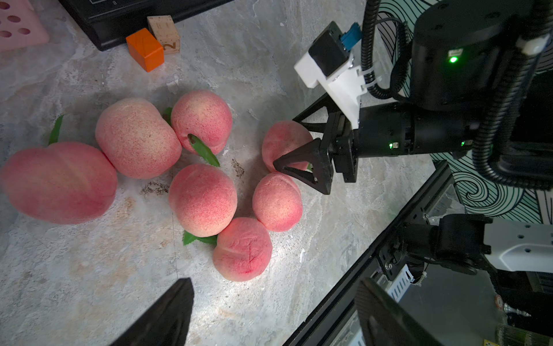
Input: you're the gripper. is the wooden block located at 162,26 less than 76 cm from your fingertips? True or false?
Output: true
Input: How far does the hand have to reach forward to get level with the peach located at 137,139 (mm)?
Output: 127 mm
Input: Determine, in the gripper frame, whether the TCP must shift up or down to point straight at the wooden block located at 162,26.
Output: up
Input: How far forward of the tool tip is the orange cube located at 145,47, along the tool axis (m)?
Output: 0.226 m
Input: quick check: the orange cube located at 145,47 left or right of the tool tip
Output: left
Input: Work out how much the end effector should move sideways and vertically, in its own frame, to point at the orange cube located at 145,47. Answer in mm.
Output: left by 161 mm, then up by 114 mm
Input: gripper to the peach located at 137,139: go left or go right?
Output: left
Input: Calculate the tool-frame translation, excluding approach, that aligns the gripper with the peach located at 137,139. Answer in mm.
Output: left by 136 mm, then up by 31 mm
